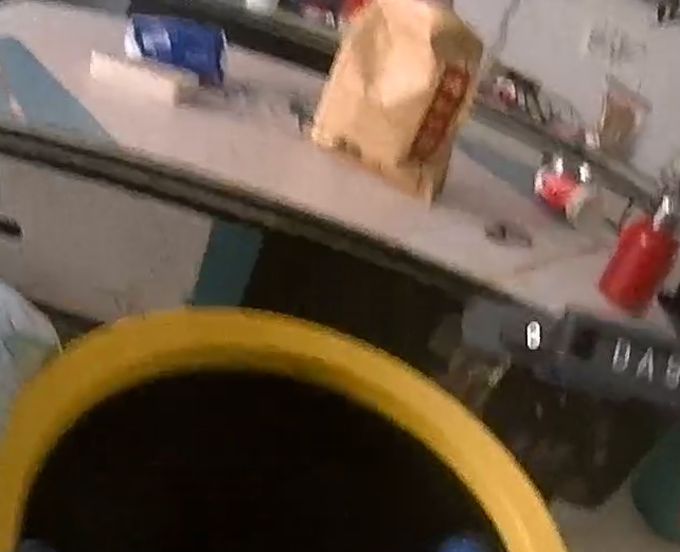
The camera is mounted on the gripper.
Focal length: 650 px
> From where this photo was taken, how far away is the red flask?
approx. 83.2 cm
> Taking depth into account, what's the distance between the yellow-rimmed bin near 32,419 and pixel 601,124?
approx. 227.7 cm
> Estimate the camera's range to pixel 504,38.
approx. 210.6 cm
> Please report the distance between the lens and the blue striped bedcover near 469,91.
blue striped bedcover not visible
> What's the distance from my viewpoint to the brown paper bag?
approx. 81.3 cm
